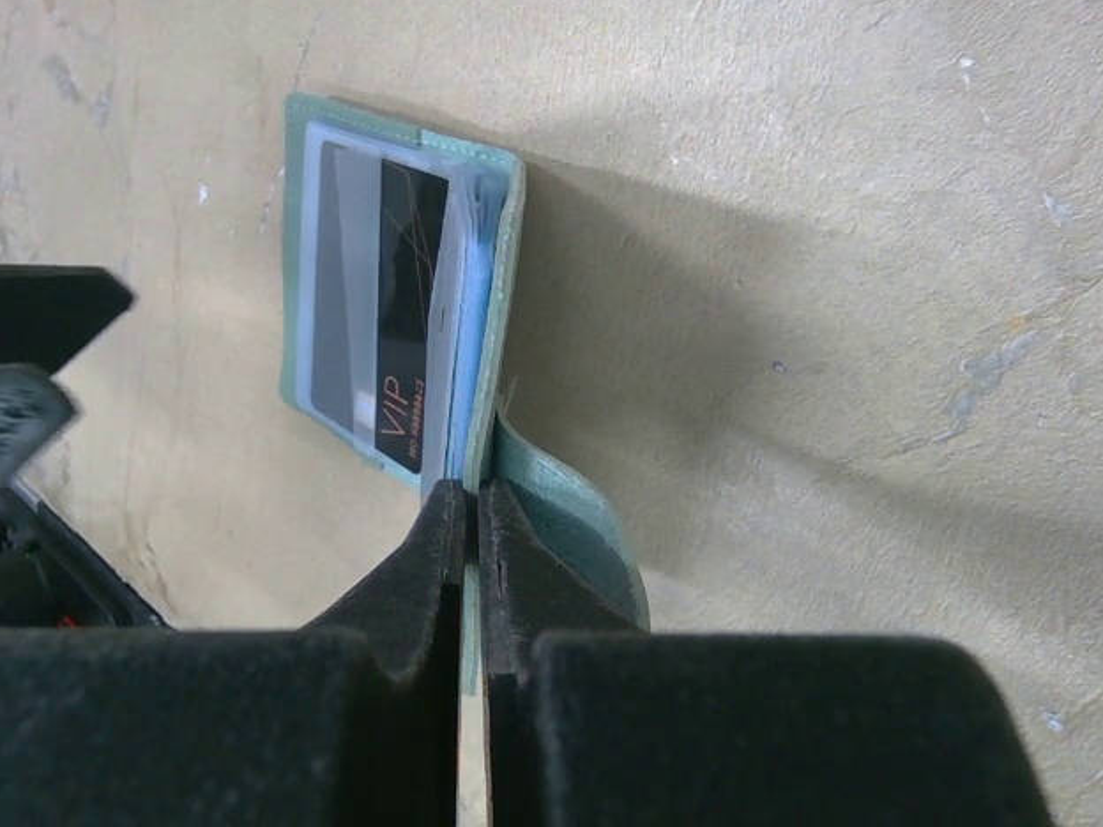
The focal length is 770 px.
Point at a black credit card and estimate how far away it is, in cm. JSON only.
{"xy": [412, 189], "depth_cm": 20.3}
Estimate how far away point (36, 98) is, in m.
0.372
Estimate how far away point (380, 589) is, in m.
0.091
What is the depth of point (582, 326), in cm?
18.7
